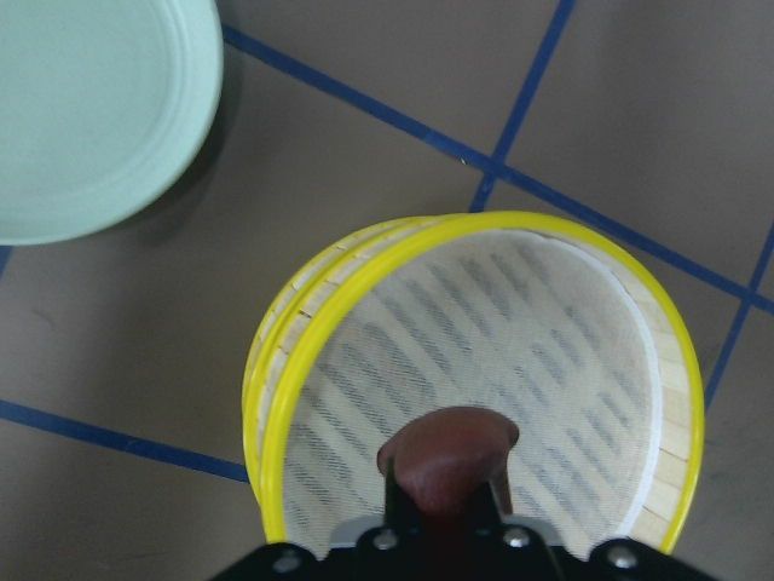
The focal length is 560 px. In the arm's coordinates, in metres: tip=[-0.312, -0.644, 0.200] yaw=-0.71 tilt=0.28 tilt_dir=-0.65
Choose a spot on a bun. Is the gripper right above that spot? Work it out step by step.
Bun: at (448, 458)
Spot straight below the gripper: (355, 396)
Offset right in the image ≈ -0.004 m
Offset up in the image ≈ 0.019 m (as if seen from straight overhead; perspective puts the point's pixel below the landing spot)
Image right, in the arm's axes = (cos(yaw), sin(yaw)) = (cos(-0.71), sin(-0.71)) = (0.758, -0.652)
Image up, in the arm's axes = (-sin(yaw), cos(yaw)) = (0.652, 0.758)
Move = offset right × image right + offset up × image up = -0.004 × (0.758, -0.652) + 0.019 × (0.652, 0.758) = (0.009, 0.017) m
Target = tip + move = (-0.312, -0.644) + (0.009, 0.017) = (-0.303, -0.627) m
Distance to move = √(0.009² + 0.017²) = 0.019 m
Lined up (within 0.02 m)? 0.019 < 0.02, so yes
